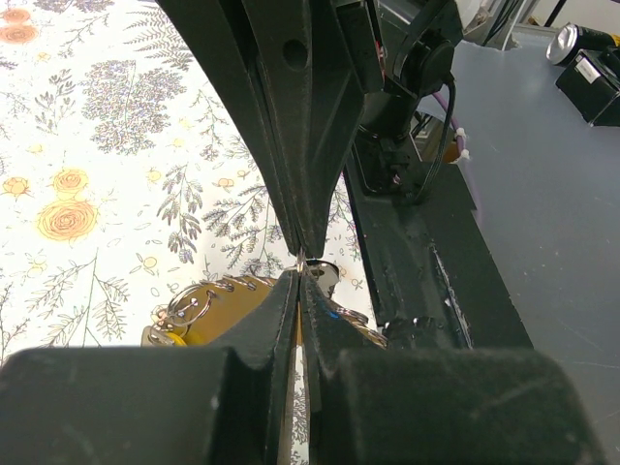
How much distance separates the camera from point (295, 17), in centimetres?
~11.4 cm
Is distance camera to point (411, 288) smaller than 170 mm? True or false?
False
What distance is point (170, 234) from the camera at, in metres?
~0.301 m
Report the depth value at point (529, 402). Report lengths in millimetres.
~31 mm
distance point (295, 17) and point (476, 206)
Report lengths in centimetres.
~32.1 cm
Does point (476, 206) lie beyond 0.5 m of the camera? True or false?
False
